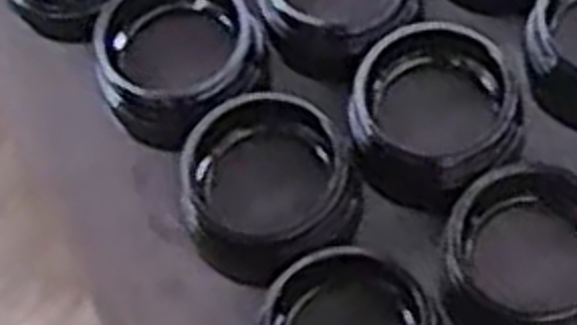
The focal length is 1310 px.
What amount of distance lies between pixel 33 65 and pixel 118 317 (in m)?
0.133

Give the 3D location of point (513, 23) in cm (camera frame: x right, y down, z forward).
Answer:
(9.2, -5.7, 53.0)

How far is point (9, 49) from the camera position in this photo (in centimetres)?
58.2

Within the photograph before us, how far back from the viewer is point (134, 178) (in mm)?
526

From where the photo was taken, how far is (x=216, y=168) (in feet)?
1.632

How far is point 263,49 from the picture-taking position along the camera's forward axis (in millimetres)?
515

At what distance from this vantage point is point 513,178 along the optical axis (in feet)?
1.498

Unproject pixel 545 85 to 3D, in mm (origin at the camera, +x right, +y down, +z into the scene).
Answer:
(103, -31, 518)

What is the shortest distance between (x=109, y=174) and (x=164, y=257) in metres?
0.047

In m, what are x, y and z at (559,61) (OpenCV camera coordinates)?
(0.108, -0.040, 0.513)

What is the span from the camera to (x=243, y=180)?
50.4cm

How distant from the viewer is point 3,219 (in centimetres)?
115.5

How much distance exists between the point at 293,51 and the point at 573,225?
0.144 meters

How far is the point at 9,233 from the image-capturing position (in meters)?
1.153

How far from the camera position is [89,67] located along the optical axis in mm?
558
